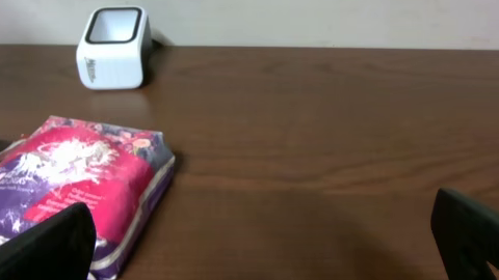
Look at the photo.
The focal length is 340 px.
Operator: Does the purple-pink pouch @ 98,165 lie on the left-hand or right-hand side of the gripper?
A. right
B. left
Robot: B
Operator: How far in front of the end effector tip, along its axis, is the purple-pink pouch @ 98,165?
A. 5.7 in
B. 2.8 in
Robot: A
